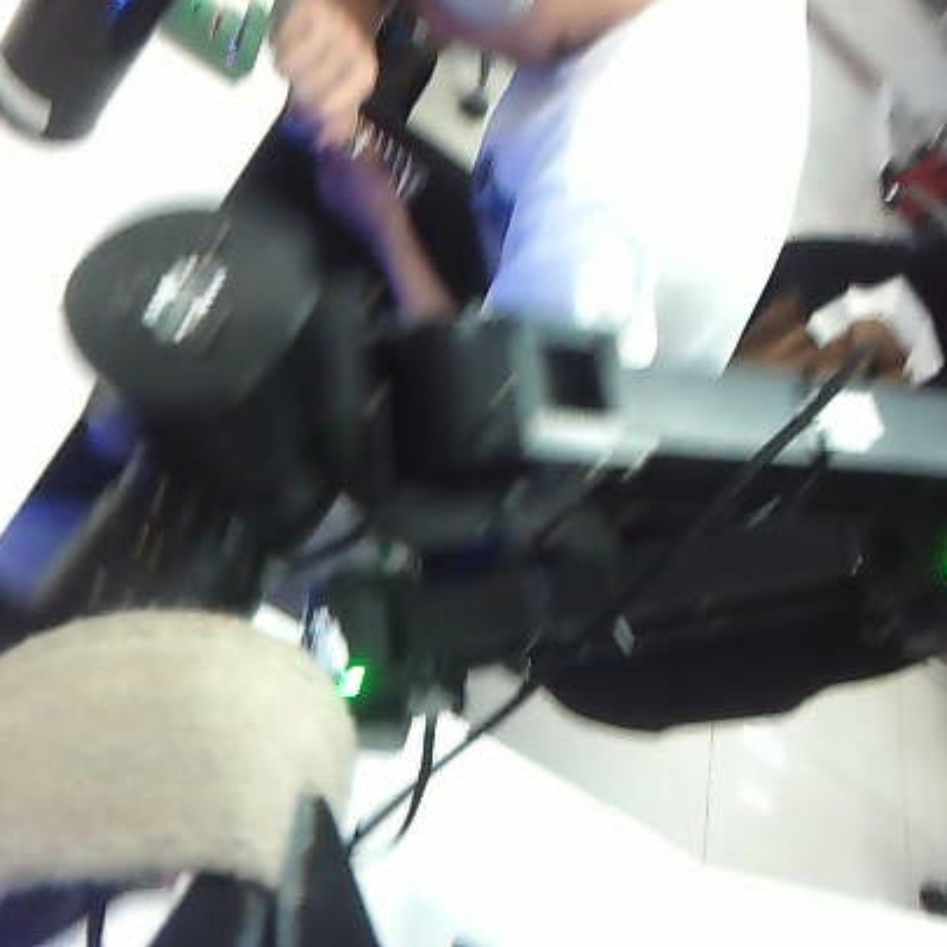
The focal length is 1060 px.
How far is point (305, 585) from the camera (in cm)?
52.7
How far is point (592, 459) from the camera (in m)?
0.310
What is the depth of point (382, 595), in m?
0.517
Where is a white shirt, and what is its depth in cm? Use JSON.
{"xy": [637, 176], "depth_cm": 80.0}
